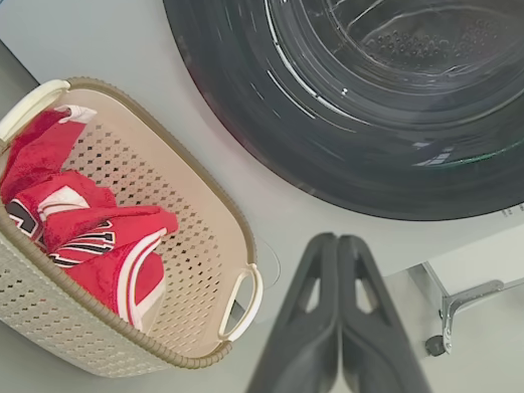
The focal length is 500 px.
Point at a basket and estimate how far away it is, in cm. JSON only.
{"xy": [16, 281], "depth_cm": 39.7}
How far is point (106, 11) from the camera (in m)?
0.530
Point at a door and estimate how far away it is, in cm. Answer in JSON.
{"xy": [440, 1], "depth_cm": 51.4}
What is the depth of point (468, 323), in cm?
164.5
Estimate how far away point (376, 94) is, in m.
0.541
